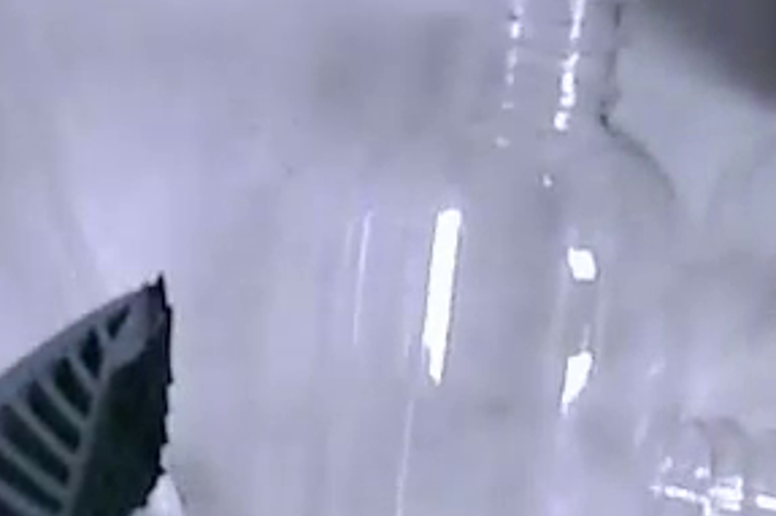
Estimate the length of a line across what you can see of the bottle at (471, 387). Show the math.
Real span ≈ 4.6 cm
Edge pixels: (329, 370), (667, 412)
Apparent span = sqrt((667 - 329)^2 + (412 - 370)^2) = 341 px
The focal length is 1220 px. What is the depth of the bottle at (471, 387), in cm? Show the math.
Depth = focal length * real span / apparent span = 1220 * 4.6 / 341 = 16.5 cm
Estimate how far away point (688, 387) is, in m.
0.164
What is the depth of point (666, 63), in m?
0.155
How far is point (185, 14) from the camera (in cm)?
15.3
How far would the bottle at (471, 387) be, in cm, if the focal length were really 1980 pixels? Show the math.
Depth = focal length * real span / apparent span = 1980 * 4.6 / 341 = 26.7 cm
